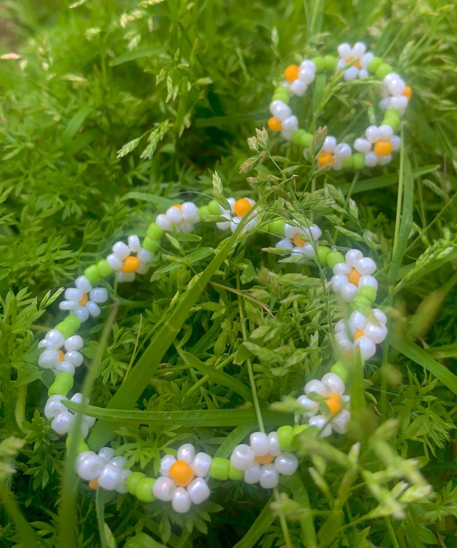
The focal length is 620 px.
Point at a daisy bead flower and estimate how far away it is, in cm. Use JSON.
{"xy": [183, 478], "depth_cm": 10.8}
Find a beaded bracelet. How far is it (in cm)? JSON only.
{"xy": [349, 72], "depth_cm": 14.5}
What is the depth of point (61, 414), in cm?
11.6
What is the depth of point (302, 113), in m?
0.153
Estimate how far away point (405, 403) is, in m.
0.120
